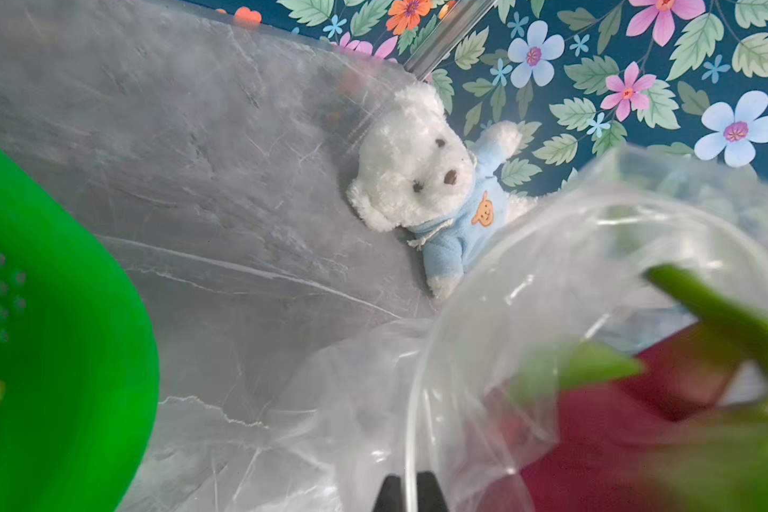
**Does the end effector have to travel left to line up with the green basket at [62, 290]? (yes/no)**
yes

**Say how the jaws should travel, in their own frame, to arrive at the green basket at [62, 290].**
Move 11.9 centimeters to the left, 3.4 centimeters up and 4.4 centimeters forward.

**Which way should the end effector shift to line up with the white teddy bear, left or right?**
Right, no doubt.

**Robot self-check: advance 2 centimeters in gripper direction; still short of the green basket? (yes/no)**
yes

